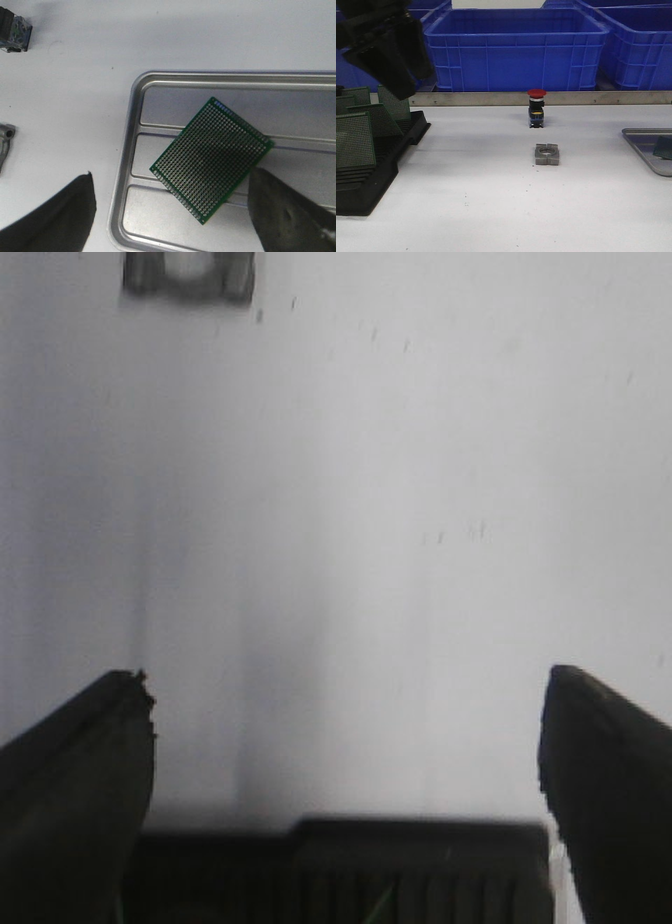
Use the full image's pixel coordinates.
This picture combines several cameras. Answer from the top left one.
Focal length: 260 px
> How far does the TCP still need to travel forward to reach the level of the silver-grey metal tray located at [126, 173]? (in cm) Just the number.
9.3
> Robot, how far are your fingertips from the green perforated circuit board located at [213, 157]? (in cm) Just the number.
9.3
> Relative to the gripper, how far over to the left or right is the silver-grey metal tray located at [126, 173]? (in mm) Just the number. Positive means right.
-38
